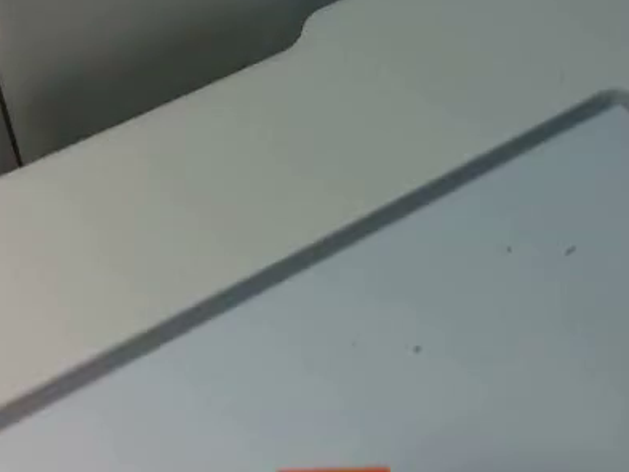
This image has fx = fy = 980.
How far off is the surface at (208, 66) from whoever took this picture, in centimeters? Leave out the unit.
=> 86.7
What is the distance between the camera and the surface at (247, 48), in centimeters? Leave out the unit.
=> 88.4
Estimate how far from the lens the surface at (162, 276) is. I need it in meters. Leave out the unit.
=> 0.640
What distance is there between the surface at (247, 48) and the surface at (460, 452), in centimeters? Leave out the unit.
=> 46.9
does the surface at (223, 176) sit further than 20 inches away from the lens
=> Yep
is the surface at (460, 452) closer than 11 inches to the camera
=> Nope
